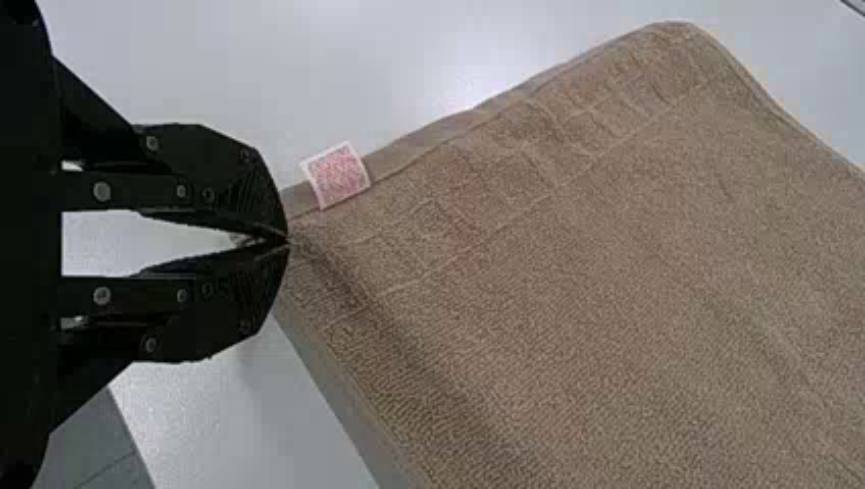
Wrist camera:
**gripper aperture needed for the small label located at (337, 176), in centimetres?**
3.0 cm

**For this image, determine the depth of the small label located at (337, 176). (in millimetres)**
227 mm

